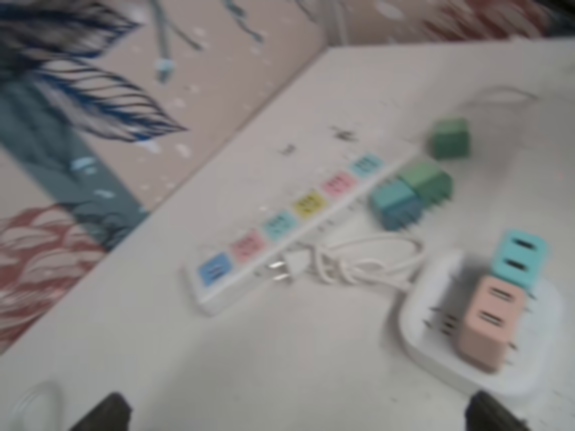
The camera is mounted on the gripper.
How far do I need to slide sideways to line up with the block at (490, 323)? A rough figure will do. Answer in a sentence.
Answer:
The side offset from the fingertips to the block at (490, 323) works out to 12 cm right.
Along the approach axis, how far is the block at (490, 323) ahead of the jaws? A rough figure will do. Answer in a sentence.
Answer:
The block at (490, 323) lies ahead of the gripper tips, along the gripper axis, by 9 cm.
